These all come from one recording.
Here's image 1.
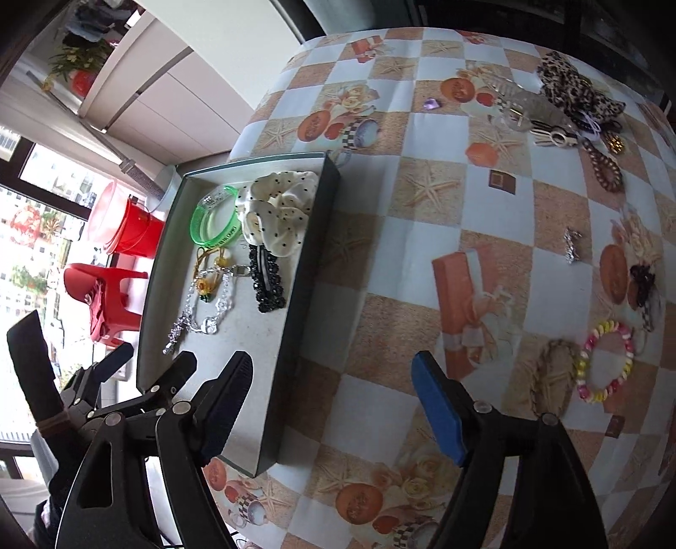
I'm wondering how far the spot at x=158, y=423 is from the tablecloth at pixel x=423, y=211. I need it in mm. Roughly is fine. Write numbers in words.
two hundred seventeen millimetres
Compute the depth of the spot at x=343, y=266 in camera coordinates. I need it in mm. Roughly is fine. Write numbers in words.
two hundred sixteen millimetres
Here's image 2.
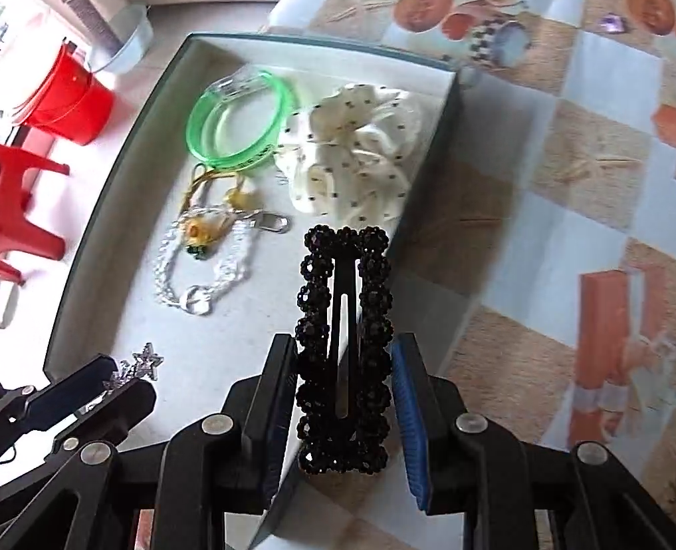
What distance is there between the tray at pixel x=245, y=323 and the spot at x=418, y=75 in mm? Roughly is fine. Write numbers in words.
one hundred seventy-four millimetres
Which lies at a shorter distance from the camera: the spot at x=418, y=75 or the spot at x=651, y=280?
the spot at x=651, y=280
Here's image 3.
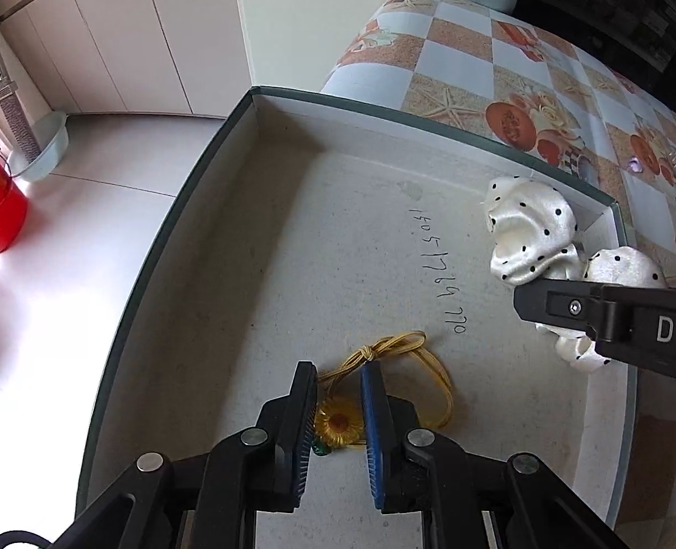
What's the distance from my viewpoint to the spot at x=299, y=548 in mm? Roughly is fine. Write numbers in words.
one hundred two millimetres
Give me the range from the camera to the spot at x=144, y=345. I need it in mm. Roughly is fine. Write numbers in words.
one hundred fourteen millimetres
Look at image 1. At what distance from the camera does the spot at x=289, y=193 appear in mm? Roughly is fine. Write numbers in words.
two hundred nine millimetres
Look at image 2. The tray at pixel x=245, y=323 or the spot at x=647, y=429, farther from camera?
the tray at pixel x=245, y=323
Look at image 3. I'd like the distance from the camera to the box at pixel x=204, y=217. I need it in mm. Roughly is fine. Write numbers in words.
one hundred forty-one millimetres
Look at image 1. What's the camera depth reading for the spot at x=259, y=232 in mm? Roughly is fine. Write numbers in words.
one hundred ninety-five millimetres
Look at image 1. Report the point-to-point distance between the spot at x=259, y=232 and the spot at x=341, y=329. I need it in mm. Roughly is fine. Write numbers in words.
one hundred millimetres
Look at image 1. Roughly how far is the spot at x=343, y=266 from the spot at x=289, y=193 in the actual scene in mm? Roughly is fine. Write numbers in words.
seventy-eight millimetres
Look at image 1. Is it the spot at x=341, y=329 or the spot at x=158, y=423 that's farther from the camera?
the spot at x=341, y=329
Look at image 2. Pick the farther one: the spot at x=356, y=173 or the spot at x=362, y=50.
the spot at x=362, y=50
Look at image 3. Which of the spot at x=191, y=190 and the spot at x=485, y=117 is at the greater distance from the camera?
the spot at x=485, y=117
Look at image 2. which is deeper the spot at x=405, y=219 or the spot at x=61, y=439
the spot at x=405, y=219
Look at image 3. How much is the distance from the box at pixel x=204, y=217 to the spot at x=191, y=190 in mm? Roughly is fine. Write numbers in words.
fifteen millimetres
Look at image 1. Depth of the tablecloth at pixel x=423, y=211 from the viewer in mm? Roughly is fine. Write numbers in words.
one hundred ninety-eight millimetres
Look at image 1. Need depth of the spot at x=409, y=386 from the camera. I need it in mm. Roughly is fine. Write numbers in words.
one hundred seventy-seven millimetres
